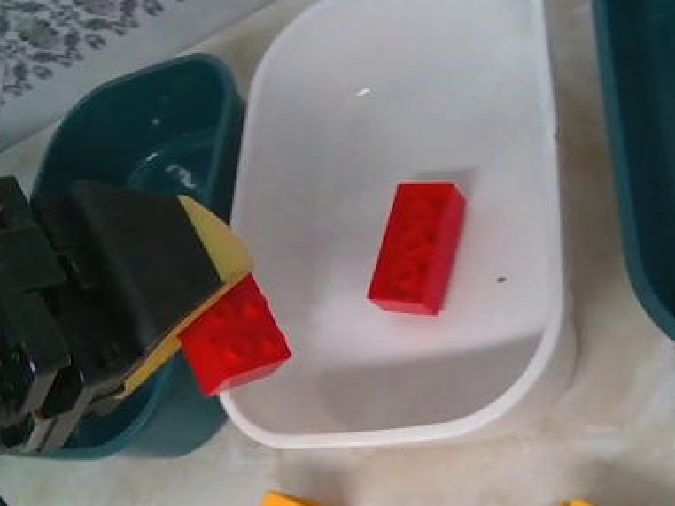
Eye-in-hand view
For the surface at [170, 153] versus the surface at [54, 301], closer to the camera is the surface at [54, 301].
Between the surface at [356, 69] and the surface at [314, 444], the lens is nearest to the surface at [314, 444].
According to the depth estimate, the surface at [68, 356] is 19.0 cm from the camera.
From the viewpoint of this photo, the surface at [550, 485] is 28.1 cm away.
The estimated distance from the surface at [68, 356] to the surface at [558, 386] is 18.8 cm.
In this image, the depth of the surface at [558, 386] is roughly 27.9 cm.
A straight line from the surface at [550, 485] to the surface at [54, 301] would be 20.5 cm long.
